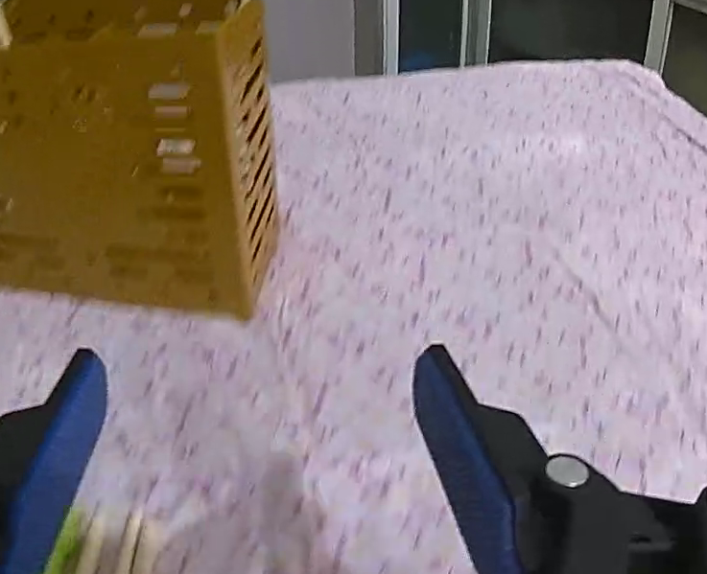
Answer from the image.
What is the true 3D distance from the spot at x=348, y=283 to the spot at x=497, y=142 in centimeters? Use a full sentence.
The vector from the spot at x=348, y=283 to the spot at x=497, y=142 has a length of 16 cm.
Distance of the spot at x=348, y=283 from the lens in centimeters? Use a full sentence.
The spot at x=348, y=283 lies at roughly 28 cm from the camera.
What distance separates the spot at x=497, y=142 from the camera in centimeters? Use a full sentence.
The depth of the spot at x=497, y=142 is 37 cm.
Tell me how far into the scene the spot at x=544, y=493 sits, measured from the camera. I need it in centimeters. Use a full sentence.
The estimated depth of the spot at x=544, y=493 from the camera is 8 cm.
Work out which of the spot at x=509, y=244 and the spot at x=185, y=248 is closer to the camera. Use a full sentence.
Weighing the spot at x=509, y=244 against the spot at x=185, y=248 for camera distance, the nearer is the spot at x=185, y=248.
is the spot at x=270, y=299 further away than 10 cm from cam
yes
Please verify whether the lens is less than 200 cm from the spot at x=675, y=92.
yes
